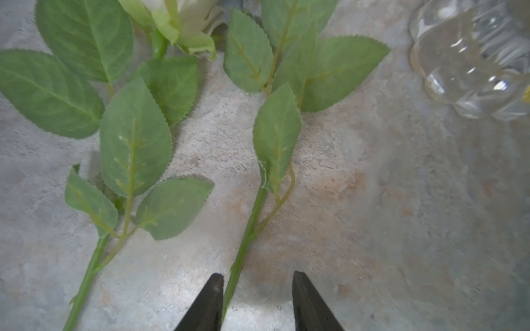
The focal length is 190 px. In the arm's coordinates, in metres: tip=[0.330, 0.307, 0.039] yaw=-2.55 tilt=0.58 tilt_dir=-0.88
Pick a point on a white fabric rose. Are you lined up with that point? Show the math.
White fabric rose: at (252, 218)
Spot straight below the gripper: (262, 259)
Gap right in the picture ≈ -0.006 m
Gap up in the picture ≈ 0.025 m
Picture right, in the arm's axes = (cos(yaw), sin(yaw)) = (cos(-2.55), sin(-2.55)) = (-0.830, -0.558)
Picture up, in the arm's axes = (-sin(yaw), cos(yaw)) = (0.558, -0.830)
Move = gap right × picture right + gap up × picture up = -0.006 × (-0.830, -0.558) + 0.025 × (0.558, -0.830) = (0.019, -0.017) m
Target = tip + move = (0.330, 0.307) + (0.019, -0.017) = (0.349, 0.290) m
Length of the move = √(0.019² + (-0.017)²) = 0.025 m
Lined up (within 0.02 m)? 0.025 ≥ 0.02, so no
